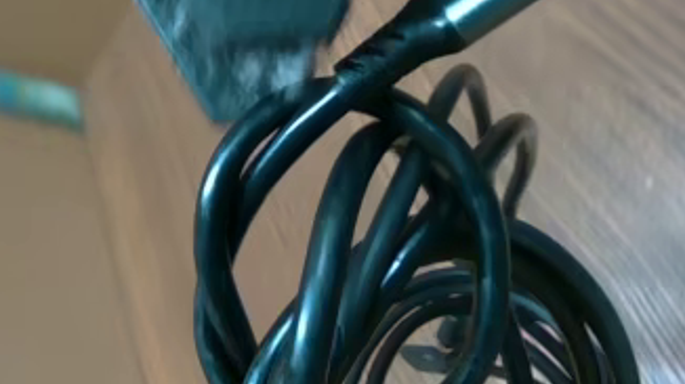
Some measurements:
If I'm looking through this camera, how far away is the spot at pixel [101, 334], in metres? A rough figure will do.
approximately 0.72 m
The spot at pixel [620, 192] — depth, in metres? A rough figure will do.
approximately 0.39 m
What's the range from the camera to the spot at pixel [181, 223], in metres? A rough figure will do.
approximately 0.71 m
Could you estimate how far the spot at pixel [274, 206] is from the camera, in metres? A rough figure will do.
approximately 0.60 m
Checking: how far is the spot at pixel [36, 84] from my camera right now, in metres? A rough figure will do.
approximately 0.92 m
The spot at pixel [53, 22] or the spot at pixel [167, 374], farther from camera?
the spot at pixel [53, 22]
